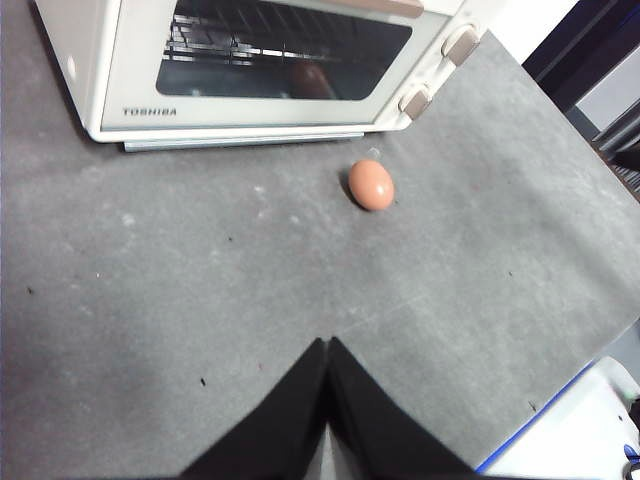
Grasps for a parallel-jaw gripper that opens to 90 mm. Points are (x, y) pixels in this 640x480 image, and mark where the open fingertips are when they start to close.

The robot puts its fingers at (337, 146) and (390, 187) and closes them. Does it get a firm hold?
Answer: No

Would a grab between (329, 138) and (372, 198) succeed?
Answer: No

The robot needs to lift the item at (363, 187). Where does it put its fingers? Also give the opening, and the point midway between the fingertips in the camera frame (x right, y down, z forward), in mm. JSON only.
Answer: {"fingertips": [[336, 171], [393, 212]], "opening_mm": 77, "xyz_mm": [42, -54, 500]}

